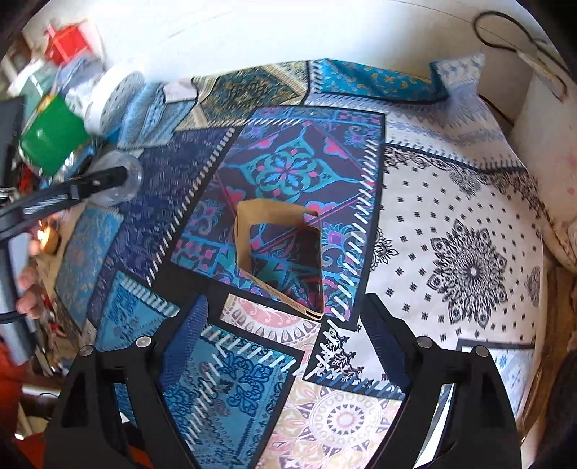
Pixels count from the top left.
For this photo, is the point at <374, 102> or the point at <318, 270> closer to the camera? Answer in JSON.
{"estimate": "point at <318, 270>"}
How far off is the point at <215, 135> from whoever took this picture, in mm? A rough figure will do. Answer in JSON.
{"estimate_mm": 301}
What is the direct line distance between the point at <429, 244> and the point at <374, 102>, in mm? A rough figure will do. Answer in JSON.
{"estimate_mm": 228}
